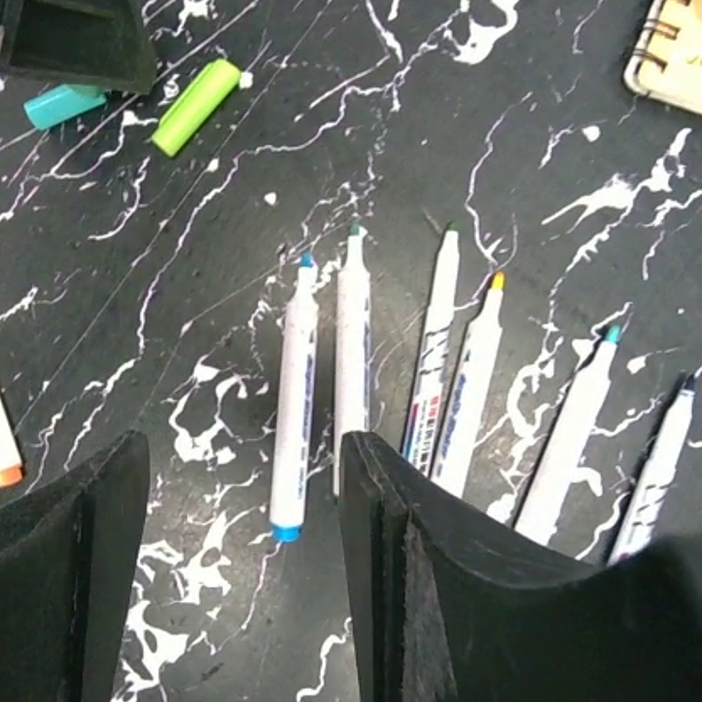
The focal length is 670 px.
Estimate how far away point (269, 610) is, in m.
0.27
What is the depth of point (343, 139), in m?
0.26
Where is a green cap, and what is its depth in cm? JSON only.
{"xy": [220, 78], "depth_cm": 25.3}
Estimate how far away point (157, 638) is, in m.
0.27
